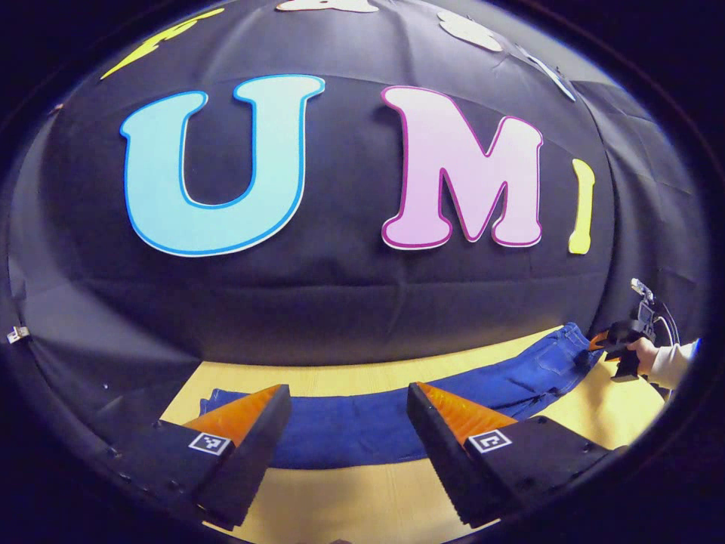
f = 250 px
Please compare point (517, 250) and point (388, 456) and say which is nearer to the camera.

point (388, 456)

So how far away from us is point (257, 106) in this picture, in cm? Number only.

23.4

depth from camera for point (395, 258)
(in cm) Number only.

36.1

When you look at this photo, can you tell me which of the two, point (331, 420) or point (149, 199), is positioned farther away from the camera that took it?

point (331, 420)

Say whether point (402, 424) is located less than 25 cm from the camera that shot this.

no

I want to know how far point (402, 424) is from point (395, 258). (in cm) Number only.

33.2

